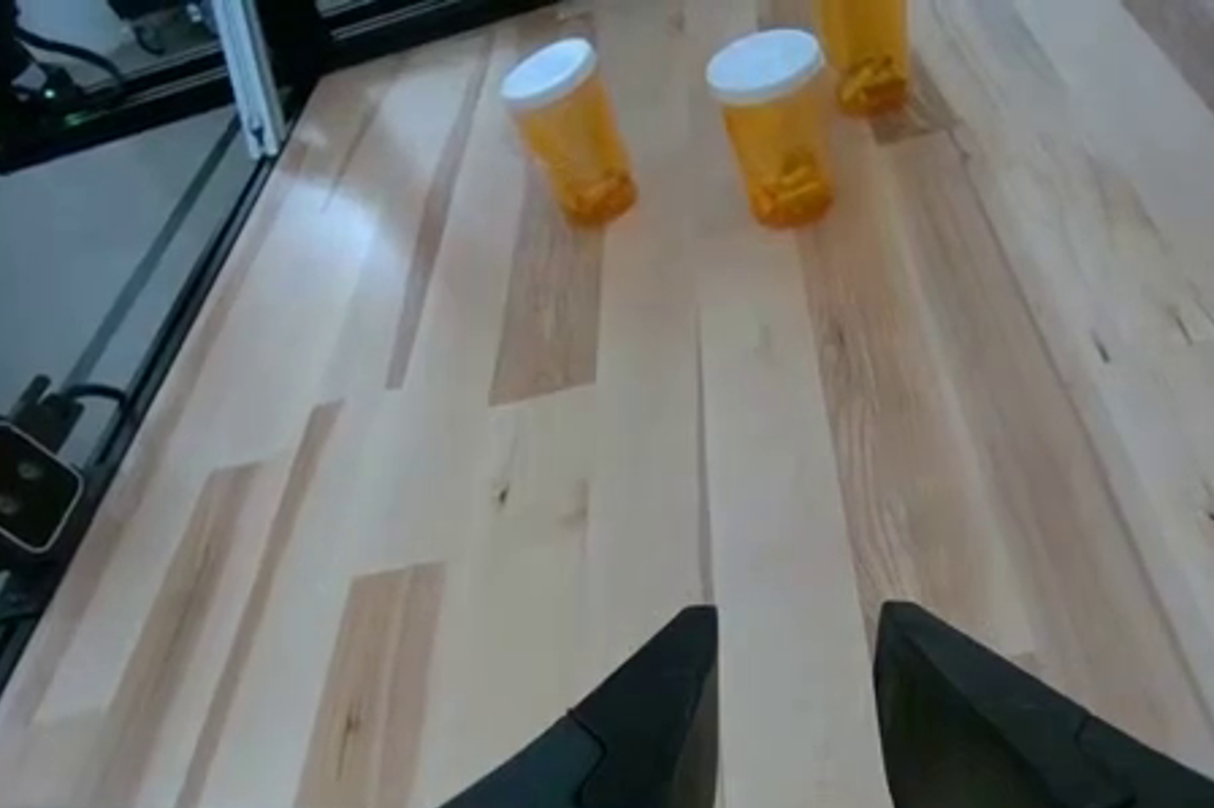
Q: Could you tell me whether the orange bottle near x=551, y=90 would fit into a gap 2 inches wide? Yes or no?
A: Yes.
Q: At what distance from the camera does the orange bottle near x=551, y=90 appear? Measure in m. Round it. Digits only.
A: 0.37
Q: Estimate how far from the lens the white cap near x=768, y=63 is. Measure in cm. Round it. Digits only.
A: 34
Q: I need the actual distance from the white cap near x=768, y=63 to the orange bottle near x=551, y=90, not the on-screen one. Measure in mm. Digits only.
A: 94
